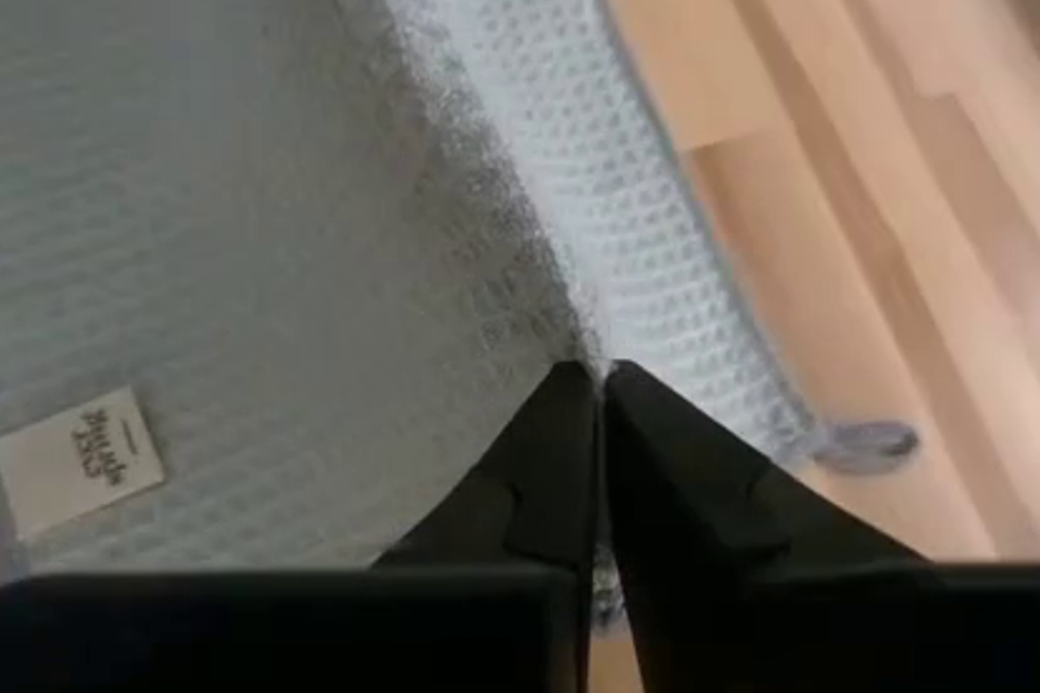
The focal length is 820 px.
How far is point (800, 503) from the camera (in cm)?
6.8
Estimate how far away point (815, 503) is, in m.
0.068
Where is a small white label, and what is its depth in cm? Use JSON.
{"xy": [79, 445], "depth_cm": 19.1}
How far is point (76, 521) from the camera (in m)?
0.186
